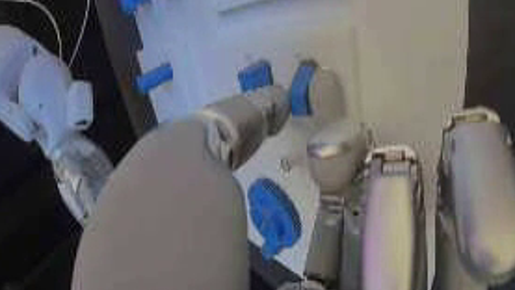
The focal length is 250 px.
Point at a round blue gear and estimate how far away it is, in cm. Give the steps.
Location: (272, 210)
Edge pixels: (263, 180), (285, 249)
Size in pixels = sqrt((285 - 263)**2 + (249 - 180)**2) = 72 px
Real size ~ 6.0 cm
Distance from the camera = focal length * real size / size in pixels = 250 * 6.0 / 72 = 20.8 cm
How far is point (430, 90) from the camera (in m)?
0.103
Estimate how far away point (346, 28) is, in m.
0.115
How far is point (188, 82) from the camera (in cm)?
24.8
